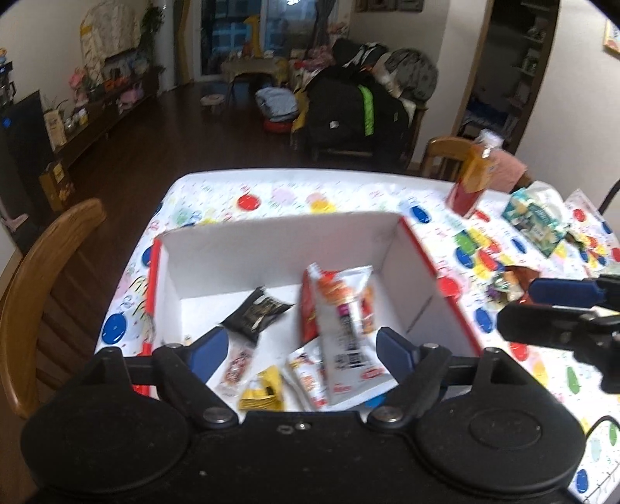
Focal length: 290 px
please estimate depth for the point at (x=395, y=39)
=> 202.5 cm
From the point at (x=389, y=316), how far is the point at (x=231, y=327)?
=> 19.1 cm
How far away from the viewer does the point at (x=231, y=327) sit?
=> 29.7 cm
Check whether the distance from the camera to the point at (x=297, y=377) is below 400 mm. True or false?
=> true
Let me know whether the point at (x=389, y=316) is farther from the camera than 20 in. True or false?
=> false
